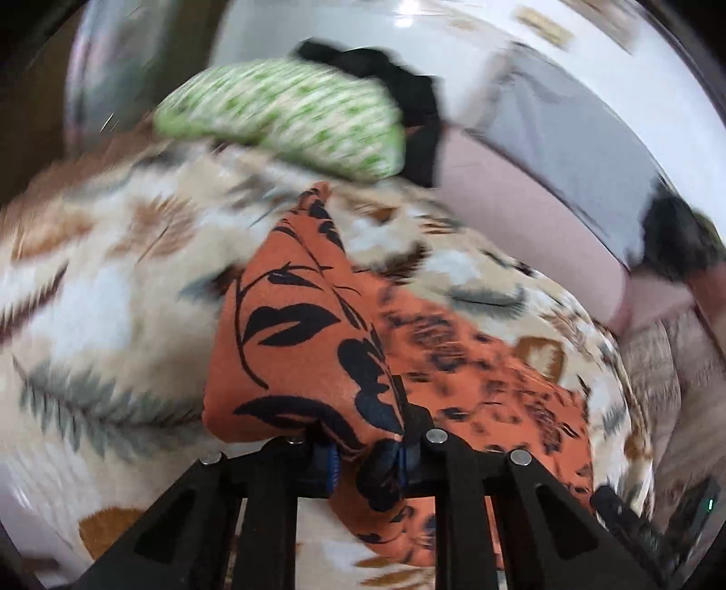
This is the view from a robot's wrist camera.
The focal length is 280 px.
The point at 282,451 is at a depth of 7.2 cm.
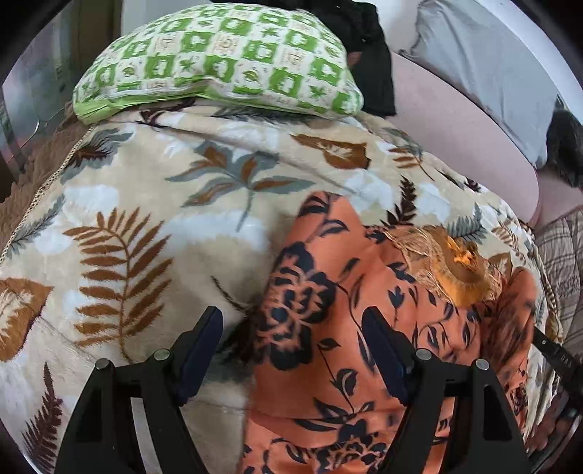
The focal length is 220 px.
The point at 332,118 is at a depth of 30.4 cm.
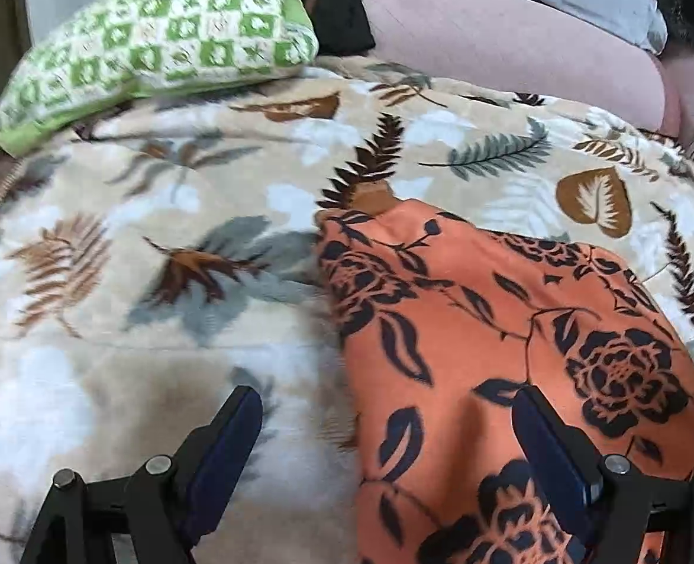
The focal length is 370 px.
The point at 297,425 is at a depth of 18.9 cm.
